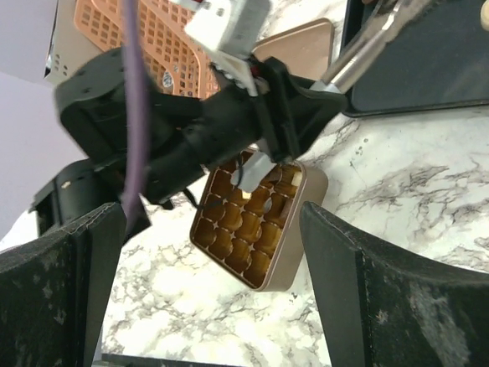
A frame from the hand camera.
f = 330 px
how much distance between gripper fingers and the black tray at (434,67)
~37.7 cm.
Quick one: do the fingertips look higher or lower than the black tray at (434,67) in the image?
Lower.
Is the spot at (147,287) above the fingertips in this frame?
No.
